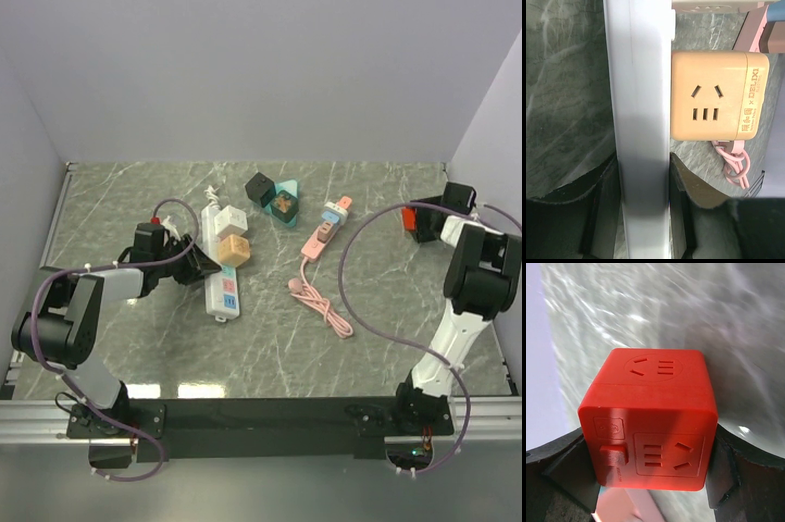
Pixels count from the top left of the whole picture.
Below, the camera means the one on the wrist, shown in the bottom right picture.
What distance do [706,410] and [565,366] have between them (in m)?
0.283

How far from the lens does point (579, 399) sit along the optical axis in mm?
332

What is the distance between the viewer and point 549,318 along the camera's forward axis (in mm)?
287

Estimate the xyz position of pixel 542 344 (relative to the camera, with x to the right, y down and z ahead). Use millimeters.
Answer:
(-165, -70, 312)

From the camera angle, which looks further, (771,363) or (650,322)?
(650,322)

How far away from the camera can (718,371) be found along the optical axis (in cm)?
13.0

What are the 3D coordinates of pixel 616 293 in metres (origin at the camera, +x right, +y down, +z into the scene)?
(-0.031, -0.079, 0.169)

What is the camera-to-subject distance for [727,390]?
0.131m

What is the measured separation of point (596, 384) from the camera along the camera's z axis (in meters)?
0.101

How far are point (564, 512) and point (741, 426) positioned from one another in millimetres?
107

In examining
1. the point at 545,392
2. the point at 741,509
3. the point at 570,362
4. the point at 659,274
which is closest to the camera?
the point at 741,509

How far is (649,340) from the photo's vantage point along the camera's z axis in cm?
16.4

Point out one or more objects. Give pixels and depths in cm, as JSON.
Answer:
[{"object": "red cube plug", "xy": [649, 419], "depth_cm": 9.0}]

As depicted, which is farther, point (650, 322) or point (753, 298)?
point (650, 322)

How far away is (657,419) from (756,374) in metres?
0.063

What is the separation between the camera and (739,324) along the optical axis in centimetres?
10.9

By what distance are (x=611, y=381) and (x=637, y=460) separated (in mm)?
41

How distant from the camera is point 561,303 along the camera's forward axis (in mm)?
243
